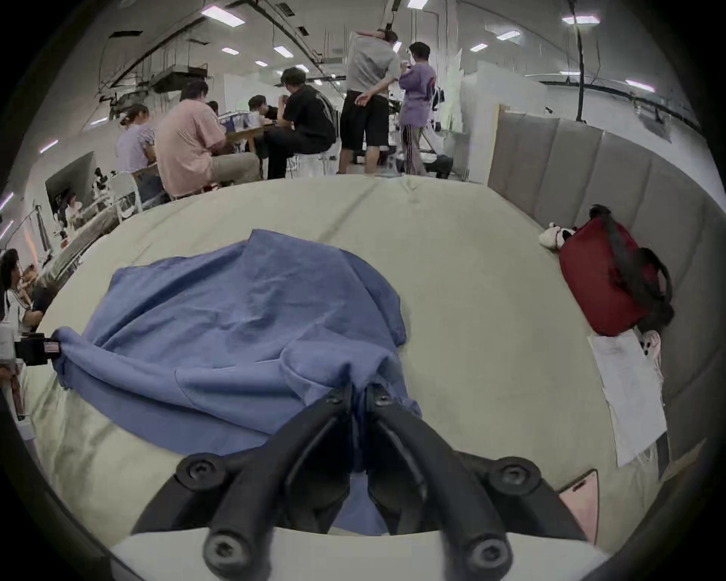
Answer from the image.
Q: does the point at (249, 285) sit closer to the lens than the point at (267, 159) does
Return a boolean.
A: true
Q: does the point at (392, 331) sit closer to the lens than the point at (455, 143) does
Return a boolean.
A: true
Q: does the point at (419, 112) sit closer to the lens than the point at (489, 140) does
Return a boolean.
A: true
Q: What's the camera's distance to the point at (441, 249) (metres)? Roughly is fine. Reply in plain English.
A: Around 0.4 m.
